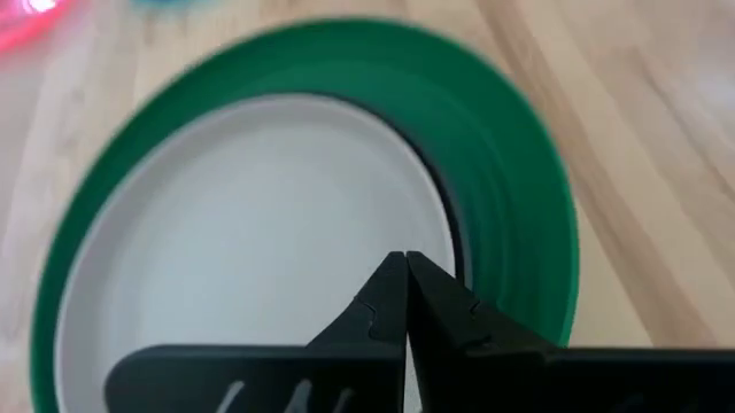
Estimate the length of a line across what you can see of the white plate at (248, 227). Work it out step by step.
Actual span ≈ 18.6 cm
Edge pixels: (64, 293), (426, 171)
Span in pixels = sqrt((426 - 64)^2 + (293 - 171)^2) = 382 px
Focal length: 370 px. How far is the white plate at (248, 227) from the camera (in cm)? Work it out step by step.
Distance = focal length * actual span / span in pixels = 370 * 18.6 / 382 = 18.0 cm
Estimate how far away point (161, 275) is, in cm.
19.6
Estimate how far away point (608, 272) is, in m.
0.183
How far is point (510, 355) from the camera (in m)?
0.044
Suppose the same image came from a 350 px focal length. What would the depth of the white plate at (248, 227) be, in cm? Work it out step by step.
Distance = focal length * actual span / span in pixels = 350 * 18.6 / 382 = 17.0 cm
